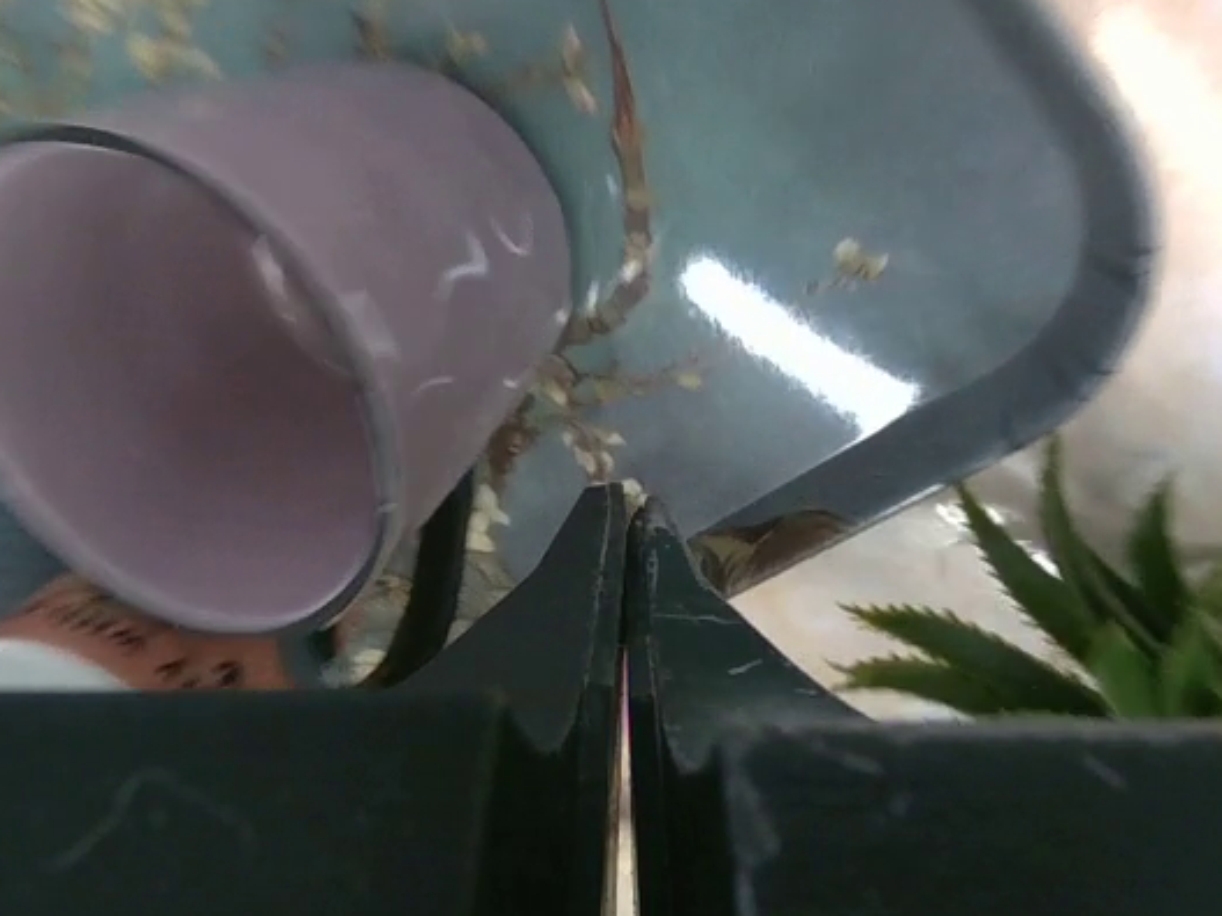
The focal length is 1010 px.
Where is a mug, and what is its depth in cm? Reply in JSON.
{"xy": [226, 355], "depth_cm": 21.5}
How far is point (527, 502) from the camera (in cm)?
25.6
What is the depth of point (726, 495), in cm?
23.5
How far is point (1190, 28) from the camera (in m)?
0.167
